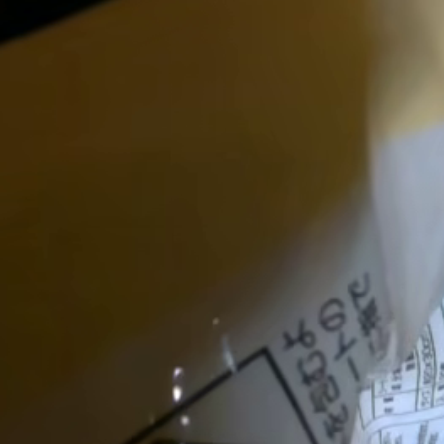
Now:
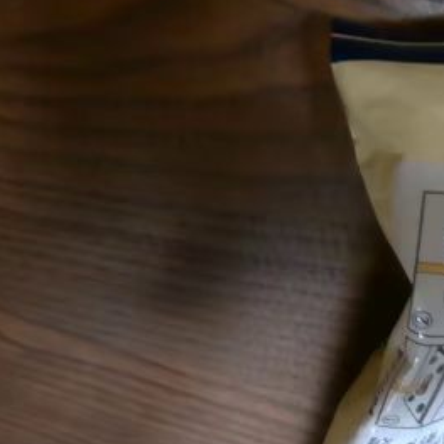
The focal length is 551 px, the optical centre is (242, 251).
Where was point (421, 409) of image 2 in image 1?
moved
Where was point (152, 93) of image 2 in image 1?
out of view
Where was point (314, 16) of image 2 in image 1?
out of view
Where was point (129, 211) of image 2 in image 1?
out of view
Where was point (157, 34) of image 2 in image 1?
out of view
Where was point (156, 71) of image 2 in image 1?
out of view
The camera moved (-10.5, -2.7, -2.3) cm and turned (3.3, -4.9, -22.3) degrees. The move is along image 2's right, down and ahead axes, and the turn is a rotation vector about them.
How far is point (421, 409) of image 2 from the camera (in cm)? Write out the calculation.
Same point in image 1: it moved, so can't triangulate
Depth ≈ 14.2 cm
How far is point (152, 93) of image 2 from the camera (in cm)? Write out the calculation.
Same point in image 1: out of view, so can't triangulate
Depth ≈ 14.7 cm
